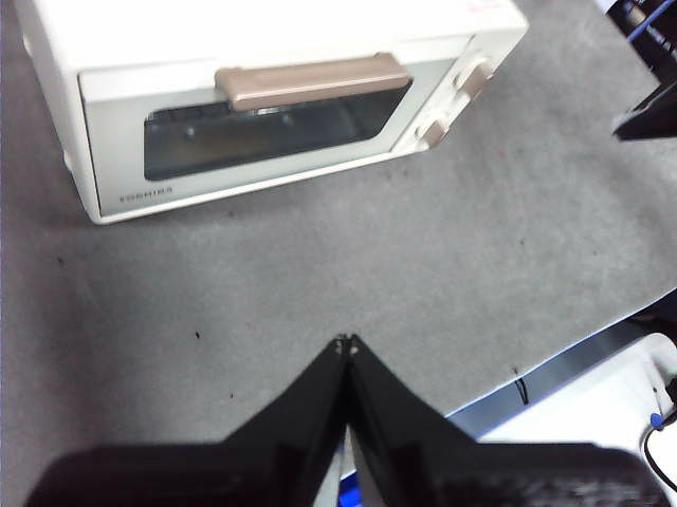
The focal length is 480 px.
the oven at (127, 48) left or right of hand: left
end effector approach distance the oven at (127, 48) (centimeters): 17.4
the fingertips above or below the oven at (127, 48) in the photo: below
